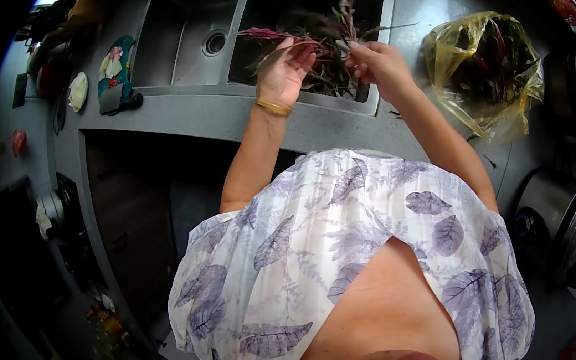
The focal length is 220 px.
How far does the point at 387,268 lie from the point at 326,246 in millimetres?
52

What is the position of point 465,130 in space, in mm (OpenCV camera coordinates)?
(385, -121, 361)

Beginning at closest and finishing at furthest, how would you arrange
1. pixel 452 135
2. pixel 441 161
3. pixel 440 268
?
1. pixel 440 268
2. pixel 452 135
3. pixel 441 161

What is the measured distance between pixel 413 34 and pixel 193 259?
1.827 ft

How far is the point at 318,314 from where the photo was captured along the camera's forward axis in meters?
0.12

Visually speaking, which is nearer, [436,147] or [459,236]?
[459,236]

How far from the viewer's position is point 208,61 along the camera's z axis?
2.196ft

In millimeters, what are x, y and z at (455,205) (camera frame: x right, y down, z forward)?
(183, 25, 191)

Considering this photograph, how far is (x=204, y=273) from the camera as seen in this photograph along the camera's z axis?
0.18m

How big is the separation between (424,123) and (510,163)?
38.7 centimetres

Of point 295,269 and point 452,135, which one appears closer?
point 295,269

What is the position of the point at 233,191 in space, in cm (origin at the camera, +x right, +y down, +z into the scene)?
(-9.1, 1.8, 35.7)

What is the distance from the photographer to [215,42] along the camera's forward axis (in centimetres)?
69.2

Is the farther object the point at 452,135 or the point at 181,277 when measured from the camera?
the point at 452,135

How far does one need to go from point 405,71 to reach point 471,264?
254mm

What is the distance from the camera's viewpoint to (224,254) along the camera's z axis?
0.639ft

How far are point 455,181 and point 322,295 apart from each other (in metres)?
0.21

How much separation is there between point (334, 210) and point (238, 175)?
20.0 centimetres

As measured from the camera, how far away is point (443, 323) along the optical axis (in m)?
0.10

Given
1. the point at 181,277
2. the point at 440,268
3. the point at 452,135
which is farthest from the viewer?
the point at 452,135

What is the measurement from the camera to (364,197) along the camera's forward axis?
0.652 ft

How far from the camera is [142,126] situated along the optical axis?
545 mm

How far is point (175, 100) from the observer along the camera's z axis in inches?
20.28
